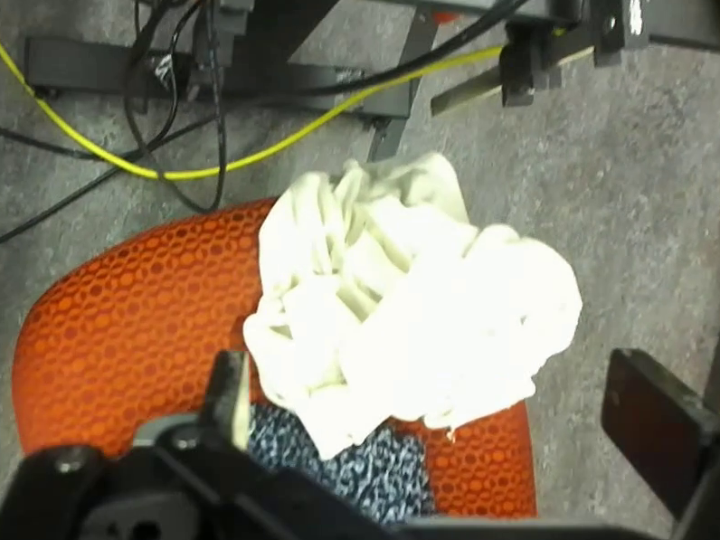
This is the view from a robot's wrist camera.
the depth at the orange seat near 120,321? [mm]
Approximately 618 mm

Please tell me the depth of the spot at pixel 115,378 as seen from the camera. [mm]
Approximately 606 mm

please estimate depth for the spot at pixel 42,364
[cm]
Approximately 59.9 cm

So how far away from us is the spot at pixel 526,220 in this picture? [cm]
Approximately 128.6 cm

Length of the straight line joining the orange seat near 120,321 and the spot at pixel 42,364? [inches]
Approximately 3.2 in

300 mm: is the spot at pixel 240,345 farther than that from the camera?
Yes

